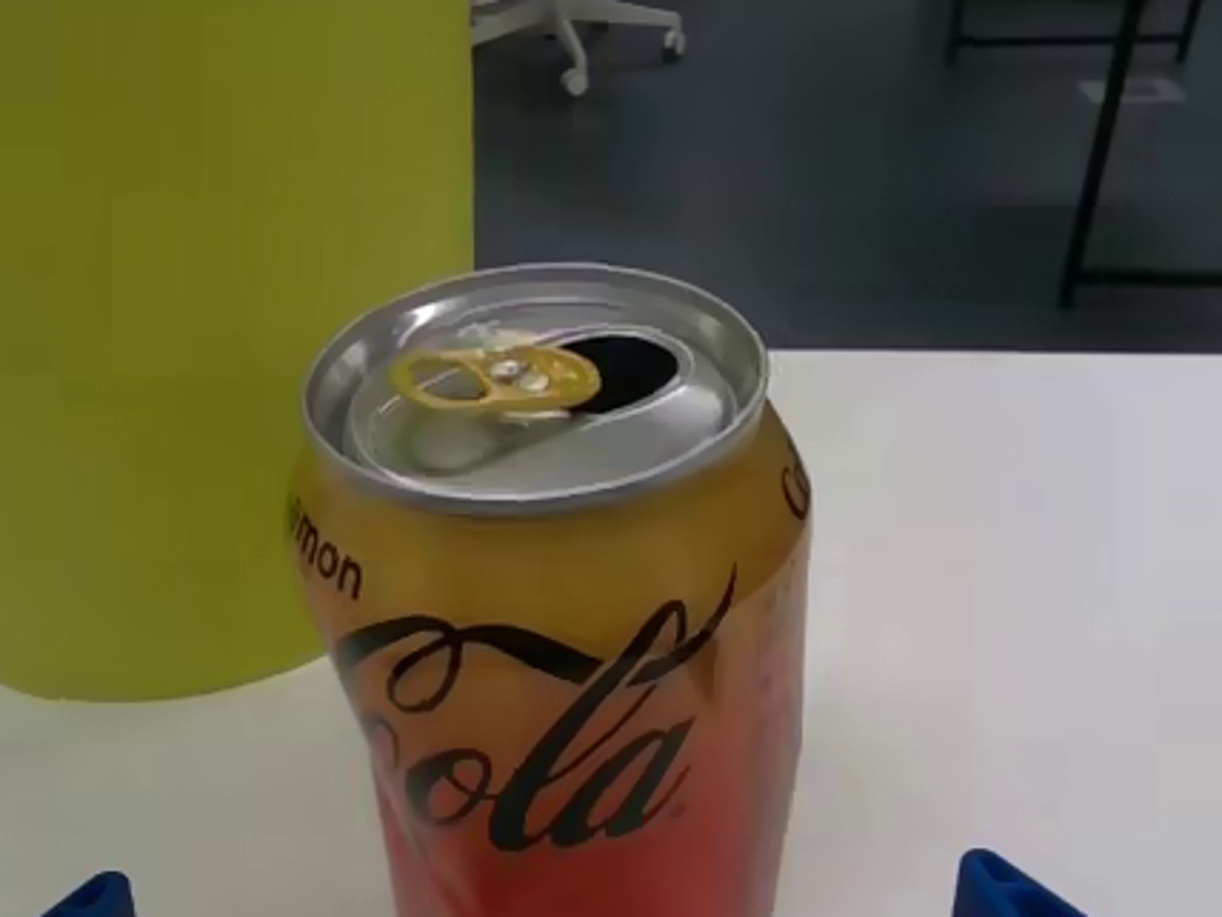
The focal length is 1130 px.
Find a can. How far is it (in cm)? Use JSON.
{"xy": [566, 689], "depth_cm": 11.7}
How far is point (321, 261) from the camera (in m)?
0.21
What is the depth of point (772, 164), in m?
2.33
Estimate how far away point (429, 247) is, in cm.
23.6
